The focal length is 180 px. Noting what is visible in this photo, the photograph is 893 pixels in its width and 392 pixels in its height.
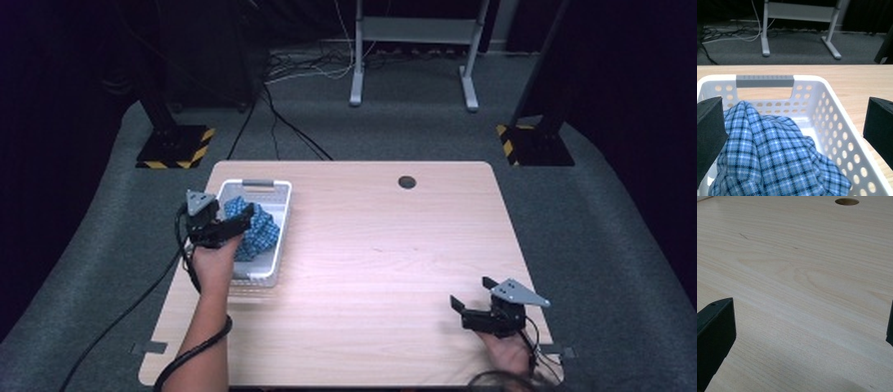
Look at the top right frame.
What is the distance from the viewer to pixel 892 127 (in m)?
0.082

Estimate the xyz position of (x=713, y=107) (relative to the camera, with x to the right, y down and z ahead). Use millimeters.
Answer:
(-39, 5, 82)

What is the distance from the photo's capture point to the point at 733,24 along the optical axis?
6.640 ft

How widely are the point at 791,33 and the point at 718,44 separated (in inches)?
36.50

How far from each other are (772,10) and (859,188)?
185.8 centimetres

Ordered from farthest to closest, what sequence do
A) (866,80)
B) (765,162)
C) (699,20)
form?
(699,20), (866,80), (765,162)

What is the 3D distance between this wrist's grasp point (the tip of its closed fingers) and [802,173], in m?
0.056

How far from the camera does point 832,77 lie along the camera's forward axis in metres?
0.412

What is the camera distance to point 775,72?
387 mm

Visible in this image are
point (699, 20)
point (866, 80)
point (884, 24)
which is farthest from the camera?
point (884, 24)

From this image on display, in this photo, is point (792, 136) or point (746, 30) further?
point (746, 30)

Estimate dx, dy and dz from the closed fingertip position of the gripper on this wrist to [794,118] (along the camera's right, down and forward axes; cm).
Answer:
(-0.1, 2.6, 17.5)

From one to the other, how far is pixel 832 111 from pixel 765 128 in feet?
0.360

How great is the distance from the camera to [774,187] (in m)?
0.130

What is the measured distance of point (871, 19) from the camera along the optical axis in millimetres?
2407

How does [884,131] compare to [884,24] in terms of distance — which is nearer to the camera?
[884,131]

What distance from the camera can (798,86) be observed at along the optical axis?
257 millimetres

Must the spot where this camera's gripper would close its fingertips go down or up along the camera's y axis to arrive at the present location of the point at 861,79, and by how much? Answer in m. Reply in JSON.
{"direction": "up", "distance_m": 0.050}

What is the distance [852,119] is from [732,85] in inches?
8.25

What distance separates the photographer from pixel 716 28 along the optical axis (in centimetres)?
198.6

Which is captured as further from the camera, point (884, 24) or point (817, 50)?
point (884, 24)

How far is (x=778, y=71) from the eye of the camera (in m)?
0.393

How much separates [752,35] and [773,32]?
30.2 centimetres

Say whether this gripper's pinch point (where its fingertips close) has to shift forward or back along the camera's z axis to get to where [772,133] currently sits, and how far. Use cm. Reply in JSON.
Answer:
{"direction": "forward", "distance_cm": 4.0}

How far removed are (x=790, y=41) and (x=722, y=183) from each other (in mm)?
2021

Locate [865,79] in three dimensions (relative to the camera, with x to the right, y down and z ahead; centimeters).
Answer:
(16.3, -4.3, 42.8)

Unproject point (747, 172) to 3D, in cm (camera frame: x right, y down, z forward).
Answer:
(-3.5, 5.4, 12.6)
